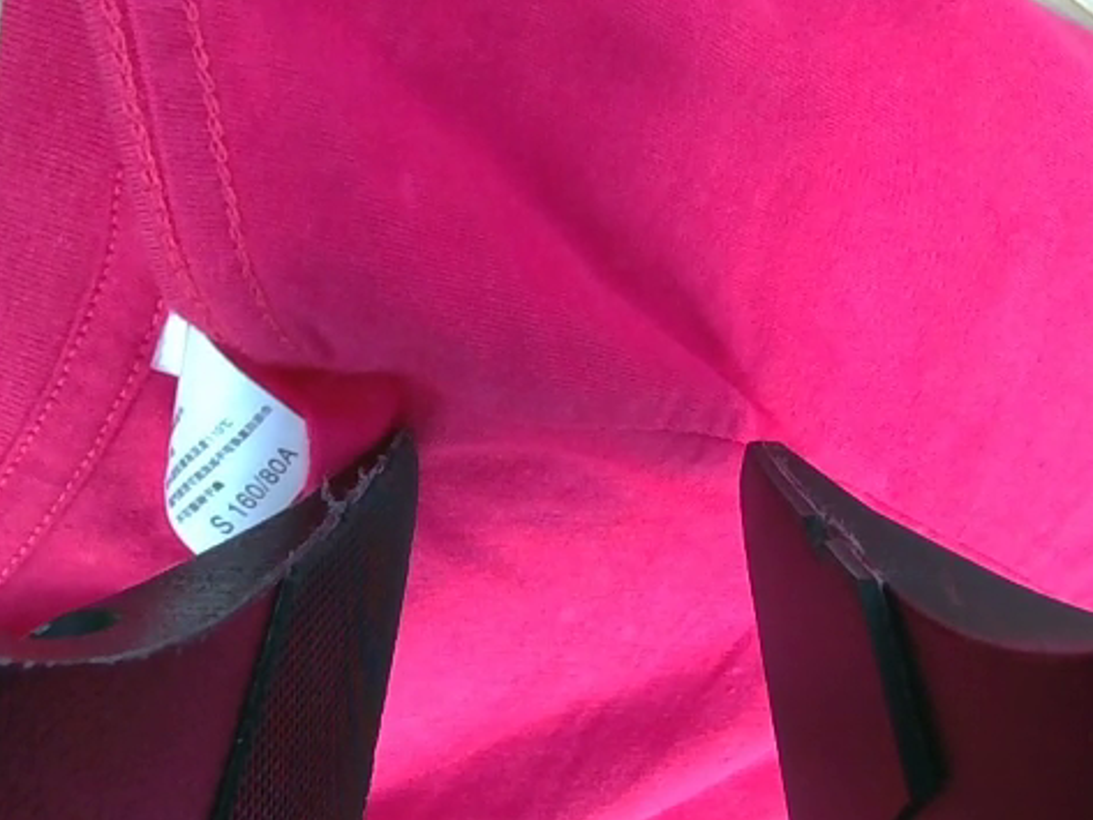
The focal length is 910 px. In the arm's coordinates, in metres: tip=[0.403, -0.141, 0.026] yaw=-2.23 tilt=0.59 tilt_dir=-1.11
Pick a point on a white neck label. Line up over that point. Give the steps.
White neck label: pixel (241, 446)
Going straight down, the gripper lands at: (575, 445)
Gap right in the picture: about -0.051 m
Gap up in the picture: about 0.011 m
Picture right, in the arm's axes = (cos(yaw), sin(yaw)) = (cos(-2.23), sin(-2.23)) = (-0.612, -0.790)
Picture up, in the arm's axes = (-sin(yaw), cos(yaw)) = (0.790, -0.612)
Move = gap right * picture right + gap up * picture up = -0.051 * (-0.612, -0.790) + 0.011 * (0.790, -0.612) = (0.040, 0.034) m
Target = tip + move = (0.403, -0.141) + (0.040, 0.034) = (0.443, -0.107) m
Length of the move = sqrt(0.040^2 + 0.034^2) = 0.052 m
Lined up before moving (within 0.02 m)? 0.052 >= 0.02, so no
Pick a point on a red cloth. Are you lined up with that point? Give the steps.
Red cloth: pixel (574, 135)
Going straight down, the gripper lands at: (575, 445)
Gap right in the picture: about 0.001 m
Gap up in the picture: about 0.051 m
Picture right, in the arm's axes = (cos(yaw), sin(yaw)) = (cos(-2.23), sin(-2.23)) = (-0.612, -0.790)
Picture up, in the arm's axes = (-sin(yaw), cos(yaw)) = (0.790, -0.612)
Move = gap right * picture right + gap up * picture up = 0.001 * (-0.612, -0.790) + 0.051 * (0.790, -0.612) = (0.040, -0.032) m
Target = tip + move = (0.403, -0.141) + (0.040, -0.032) = (0.443, -0.173) m
Length of the move = sqrt(0.040^2 + (-0.032)^2) = 0.051 m
Lined up (within 0.02 m)? 0.051 >= 0.02, so no
